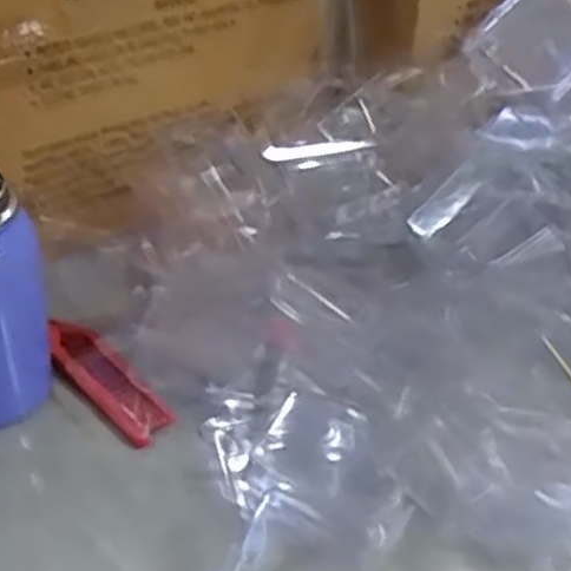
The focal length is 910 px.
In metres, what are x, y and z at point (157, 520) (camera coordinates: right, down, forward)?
(-0.066, 0.120, 0.469)

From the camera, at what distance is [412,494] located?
0.48m

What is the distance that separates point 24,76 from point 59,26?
3.7cm

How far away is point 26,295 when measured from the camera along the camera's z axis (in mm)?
484

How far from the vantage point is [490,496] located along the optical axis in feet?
1.59

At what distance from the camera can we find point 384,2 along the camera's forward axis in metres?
0.62

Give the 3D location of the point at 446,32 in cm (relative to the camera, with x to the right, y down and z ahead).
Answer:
(11.3, -17.9, 64.2)

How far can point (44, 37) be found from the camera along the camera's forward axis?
1.760 feet

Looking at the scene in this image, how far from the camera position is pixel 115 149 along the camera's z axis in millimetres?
623

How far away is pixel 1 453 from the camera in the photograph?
0.51 m

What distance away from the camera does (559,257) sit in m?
0.55

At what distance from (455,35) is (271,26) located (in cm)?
13.1

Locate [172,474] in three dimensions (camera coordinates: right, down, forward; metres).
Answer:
(-0.061, 0.101, 0.489)

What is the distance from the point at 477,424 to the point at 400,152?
19.0 centimetres

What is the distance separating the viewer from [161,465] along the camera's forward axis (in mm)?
496

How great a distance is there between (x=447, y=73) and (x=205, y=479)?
326 mm
